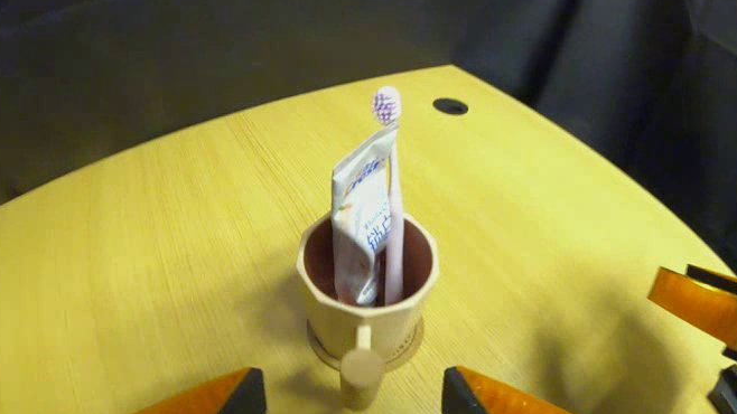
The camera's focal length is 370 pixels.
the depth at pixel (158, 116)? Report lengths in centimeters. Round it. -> 37 centimeters
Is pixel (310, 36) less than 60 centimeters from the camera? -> Yes
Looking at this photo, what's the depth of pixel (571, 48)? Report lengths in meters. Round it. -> 0.60 meters
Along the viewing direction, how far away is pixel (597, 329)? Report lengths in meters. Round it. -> 0.25 meters
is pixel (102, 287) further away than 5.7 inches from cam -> Yes
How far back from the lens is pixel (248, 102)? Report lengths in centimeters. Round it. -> 44 centimeters
